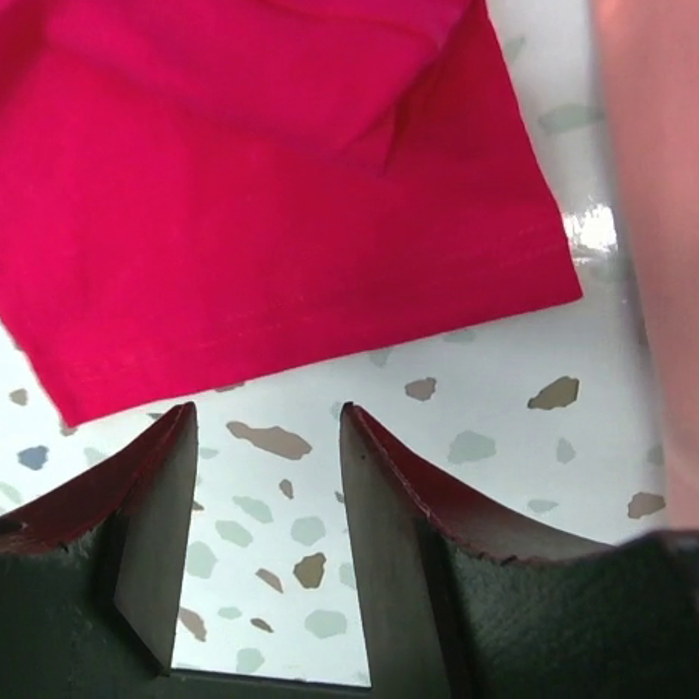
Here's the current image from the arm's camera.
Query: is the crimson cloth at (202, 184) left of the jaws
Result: Yes
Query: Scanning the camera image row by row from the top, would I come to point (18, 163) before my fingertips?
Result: Yes
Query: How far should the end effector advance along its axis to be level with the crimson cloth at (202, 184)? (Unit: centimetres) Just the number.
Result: 7.1
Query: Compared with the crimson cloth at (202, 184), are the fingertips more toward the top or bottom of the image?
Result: Bottom
